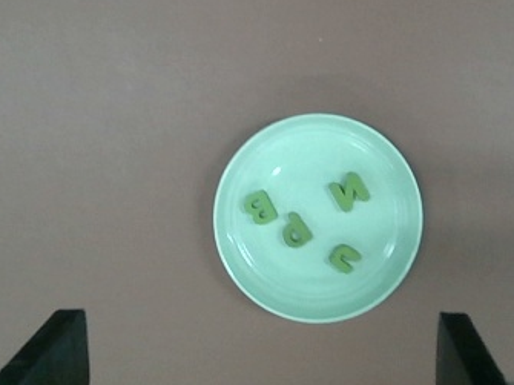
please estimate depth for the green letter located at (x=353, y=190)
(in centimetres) The z-distance from the camera to the green letter located at (x=353, y=190) is 58.9 centimetres.
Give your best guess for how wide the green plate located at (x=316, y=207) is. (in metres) For the green plate located at (x=316, y=207), the width is 0.200 metres.
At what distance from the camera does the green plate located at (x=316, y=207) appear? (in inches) The estimated depth of the green plate located at (x=316, y=207) from the camera is 23.3 inches.
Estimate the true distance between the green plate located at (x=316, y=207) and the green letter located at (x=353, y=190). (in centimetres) Going straight from the green plate located at (x=316, y=207) to the green letter located at (x=353, y=190) covers 4.0 centimetres.
